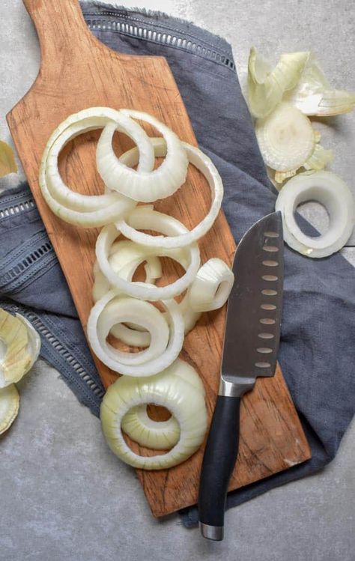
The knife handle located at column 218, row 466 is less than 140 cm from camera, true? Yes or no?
Yes
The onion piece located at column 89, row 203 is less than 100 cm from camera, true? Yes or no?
Yes
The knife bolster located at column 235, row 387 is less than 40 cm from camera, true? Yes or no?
No
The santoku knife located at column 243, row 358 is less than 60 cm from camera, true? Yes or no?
No
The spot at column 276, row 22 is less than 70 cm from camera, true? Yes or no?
No
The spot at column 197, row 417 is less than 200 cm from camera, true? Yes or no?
Yes
